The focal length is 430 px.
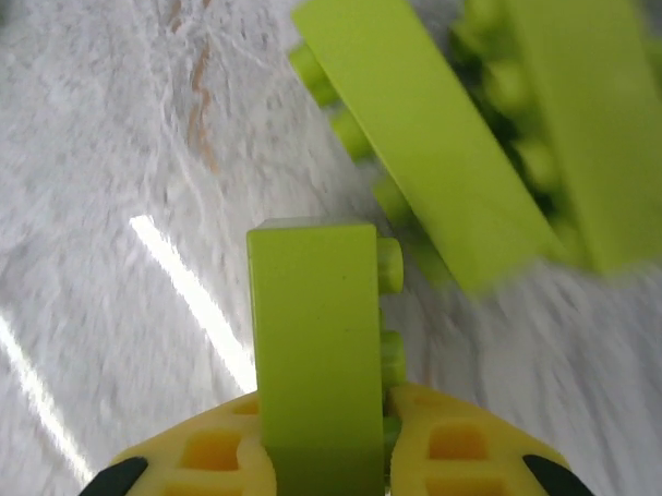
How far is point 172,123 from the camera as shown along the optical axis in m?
0.115

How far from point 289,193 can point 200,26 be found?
51 mm

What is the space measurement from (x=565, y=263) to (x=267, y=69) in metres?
0.085

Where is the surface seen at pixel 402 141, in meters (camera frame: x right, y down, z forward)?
(0.013, -0.020, 0.078)

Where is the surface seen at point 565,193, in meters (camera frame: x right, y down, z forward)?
(0.043, -0.010, 0.078)

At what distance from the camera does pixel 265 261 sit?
0.204ft

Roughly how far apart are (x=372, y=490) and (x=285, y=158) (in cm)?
7.9

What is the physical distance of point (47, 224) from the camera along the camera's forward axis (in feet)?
0.400

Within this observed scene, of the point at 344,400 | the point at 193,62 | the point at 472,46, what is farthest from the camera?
the point at 193,62

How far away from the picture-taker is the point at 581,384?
10.8 centimetres

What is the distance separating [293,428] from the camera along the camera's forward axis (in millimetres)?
68

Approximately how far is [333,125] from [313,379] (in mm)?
50

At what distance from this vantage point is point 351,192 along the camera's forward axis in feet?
0.364

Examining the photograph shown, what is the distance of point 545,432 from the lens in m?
0.110

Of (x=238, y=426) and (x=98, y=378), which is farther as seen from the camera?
(x=98, y=378)

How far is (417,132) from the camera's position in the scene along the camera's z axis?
0.256 feet

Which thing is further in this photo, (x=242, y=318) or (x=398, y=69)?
(x=242, y=318)

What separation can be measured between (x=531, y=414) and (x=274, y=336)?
0.083m

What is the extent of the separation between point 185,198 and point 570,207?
9.2cm

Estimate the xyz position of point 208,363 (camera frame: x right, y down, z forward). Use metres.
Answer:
(-0.034, 0.033, 0.120)

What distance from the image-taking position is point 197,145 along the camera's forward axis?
0.115 metres

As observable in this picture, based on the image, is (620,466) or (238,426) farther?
(620,466)

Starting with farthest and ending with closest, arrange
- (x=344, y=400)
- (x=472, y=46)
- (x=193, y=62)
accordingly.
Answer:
(x=193, y=62) > (x=472, y=46) > (x=344, y=400)
